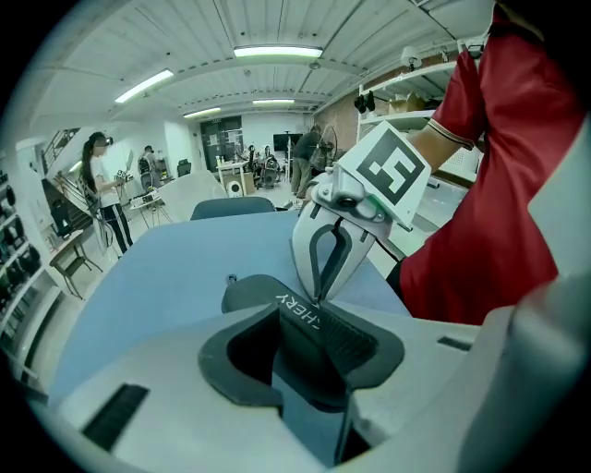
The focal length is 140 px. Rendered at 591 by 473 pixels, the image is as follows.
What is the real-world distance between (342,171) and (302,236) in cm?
7.8

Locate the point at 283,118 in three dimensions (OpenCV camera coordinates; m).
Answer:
(-0.586, -4.826, 4.801)

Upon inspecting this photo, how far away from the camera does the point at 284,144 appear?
5.194m

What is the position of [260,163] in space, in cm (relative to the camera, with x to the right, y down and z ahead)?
(-121.4, -240.9, 430.3)

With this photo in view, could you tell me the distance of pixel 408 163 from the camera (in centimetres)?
10.6

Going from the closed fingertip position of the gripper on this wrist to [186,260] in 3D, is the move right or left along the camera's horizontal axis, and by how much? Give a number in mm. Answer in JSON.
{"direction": "left", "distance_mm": 253}

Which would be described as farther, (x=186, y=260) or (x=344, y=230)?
(x=186, y=260)

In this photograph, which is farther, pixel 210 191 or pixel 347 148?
pixel 347 148

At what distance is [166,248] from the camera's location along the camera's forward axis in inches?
11.25

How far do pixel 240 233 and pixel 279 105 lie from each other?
20.475 ft

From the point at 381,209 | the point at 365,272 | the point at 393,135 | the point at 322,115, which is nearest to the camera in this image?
the point at 393,135

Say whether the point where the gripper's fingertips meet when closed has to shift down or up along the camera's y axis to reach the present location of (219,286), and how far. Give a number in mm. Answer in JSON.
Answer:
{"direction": "down", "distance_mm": 37}

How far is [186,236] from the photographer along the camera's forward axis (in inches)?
13.00

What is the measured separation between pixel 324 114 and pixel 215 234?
19.210 feet

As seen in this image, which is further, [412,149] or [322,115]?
[322,115]

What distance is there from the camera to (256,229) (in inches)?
14.07

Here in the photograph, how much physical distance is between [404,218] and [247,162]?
4067 mm

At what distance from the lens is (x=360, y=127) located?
1746 mm

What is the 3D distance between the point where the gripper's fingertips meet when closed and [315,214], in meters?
0.087

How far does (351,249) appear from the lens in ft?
0.513

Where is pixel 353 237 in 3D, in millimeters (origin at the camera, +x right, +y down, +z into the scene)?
(65, 4, 155)

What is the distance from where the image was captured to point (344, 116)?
3106 millimetres

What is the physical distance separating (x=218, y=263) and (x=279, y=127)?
6.578 meters

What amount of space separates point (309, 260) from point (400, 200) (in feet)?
0.370

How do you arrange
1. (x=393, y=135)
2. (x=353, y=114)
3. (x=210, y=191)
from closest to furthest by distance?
1. (x=393, y=135)
2. (x=210, y=191)
3. (x=353, y=114)

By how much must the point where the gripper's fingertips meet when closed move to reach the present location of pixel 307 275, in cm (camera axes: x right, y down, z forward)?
(0.4, -0.6, 4.6)

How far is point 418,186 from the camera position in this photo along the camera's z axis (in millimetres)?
108
